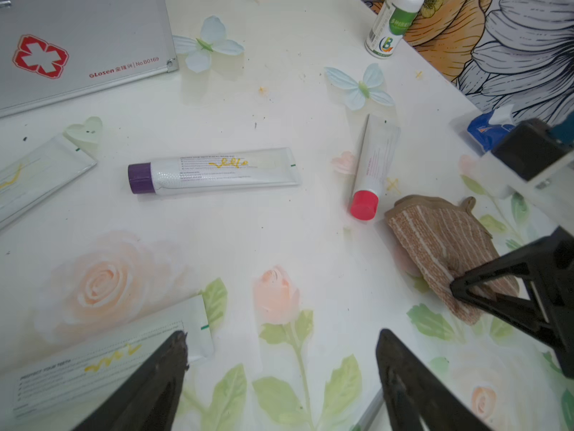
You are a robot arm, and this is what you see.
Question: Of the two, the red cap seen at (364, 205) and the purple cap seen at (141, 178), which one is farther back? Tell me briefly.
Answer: I think the red cap.

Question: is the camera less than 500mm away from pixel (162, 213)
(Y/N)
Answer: Y

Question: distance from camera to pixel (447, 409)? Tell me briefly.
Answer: Close to 62mm.

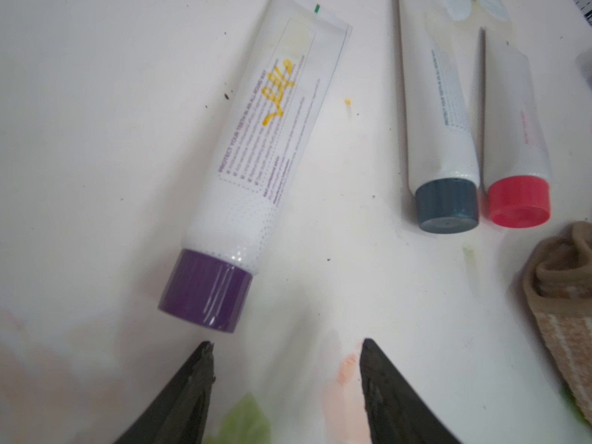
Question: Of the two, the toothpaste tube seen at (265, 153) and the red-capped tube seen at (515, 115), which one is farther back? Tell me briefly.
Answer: I think the red-capped tube.

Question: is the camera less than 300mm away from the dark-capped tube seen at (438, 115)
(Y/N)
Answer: Y

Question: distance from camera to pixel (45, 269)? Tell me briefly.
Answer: Close to 85mm.

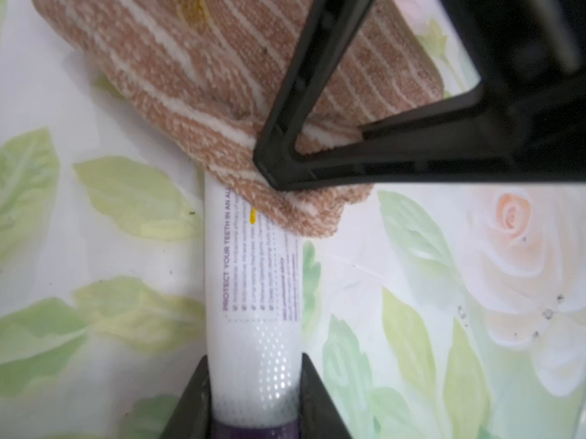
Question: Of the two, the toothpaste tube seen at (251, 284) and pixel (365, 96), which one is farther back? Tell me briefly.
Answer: I think pixel (365, 96).

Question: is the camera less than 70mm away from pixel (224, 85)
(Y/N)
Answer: N

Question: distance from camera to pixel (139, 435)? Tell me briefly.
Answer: Close to 81mm.

